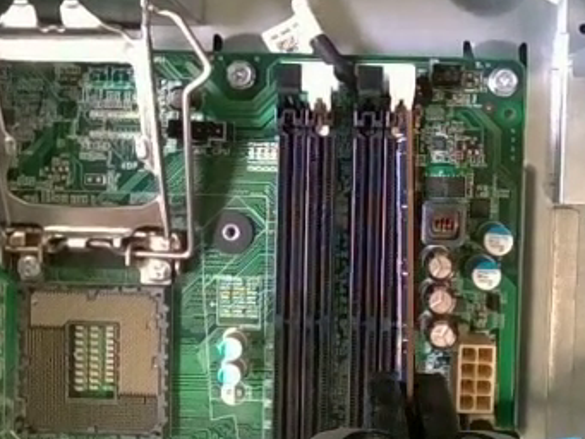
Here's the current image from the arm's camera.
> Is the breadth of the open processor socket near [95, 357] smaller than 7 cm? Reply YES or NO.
YES.
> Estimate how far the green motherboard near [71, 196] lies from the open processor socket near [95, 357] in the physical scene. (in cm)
4.5
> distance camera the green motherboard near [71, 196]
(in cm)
18.5
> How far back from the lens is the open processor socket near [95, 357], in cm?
18.7
